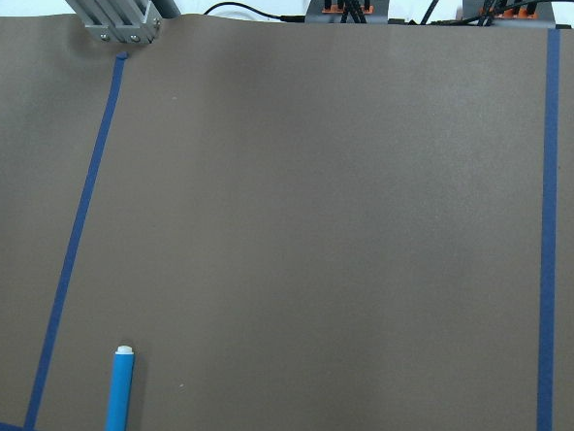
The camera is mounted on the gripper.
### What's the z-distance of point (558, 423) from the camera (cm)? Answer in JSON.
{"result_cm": 31.3}

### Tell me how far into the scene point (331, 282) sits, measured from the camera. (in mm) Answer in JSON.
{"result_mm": 363}

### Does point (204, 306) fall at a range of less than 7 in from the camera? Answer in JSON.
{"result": false}

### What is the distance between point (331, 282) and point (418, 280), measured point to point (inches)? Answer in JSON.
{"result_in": 2.7}

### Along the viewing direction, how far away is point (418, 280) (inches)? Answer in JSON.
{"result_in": 13.9}

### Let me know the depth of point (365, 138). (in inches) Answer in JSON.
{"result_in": 15.4}

